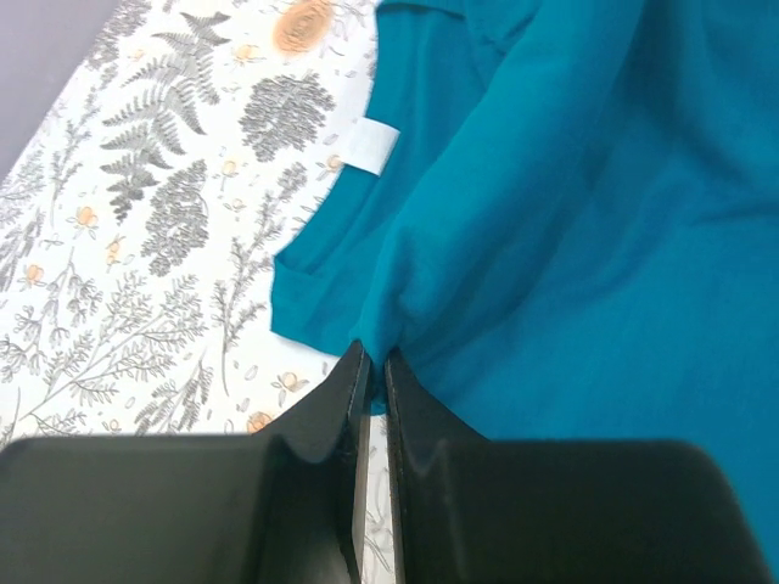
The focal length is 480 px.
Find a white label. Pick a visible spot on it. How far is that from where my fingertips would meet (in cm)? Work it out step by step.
Where the fingertips would meet: at (375, 354), depth ≈ 14.9 cm
White label: at (371, 140), depth ≈ 24.9 cm
Forward = object depth − fingertip depth = 24.9 − 14.9 = 10.0 cm
Right of the fingertips ≈ -0.3 cm
Down from the fingertips ≈ -9.9 cm
Total distance = √(forward² + right² + down²) = √(10.0² + (-0.3)² + (-9.9)²) = 14.1 cm
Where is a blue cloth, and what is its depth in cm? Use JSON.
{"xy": [561, 243], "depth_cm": 17.5}
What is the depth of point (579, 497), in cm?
3.0
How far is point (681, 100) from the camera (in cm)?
17.0
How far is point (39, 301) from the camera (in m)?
0.323
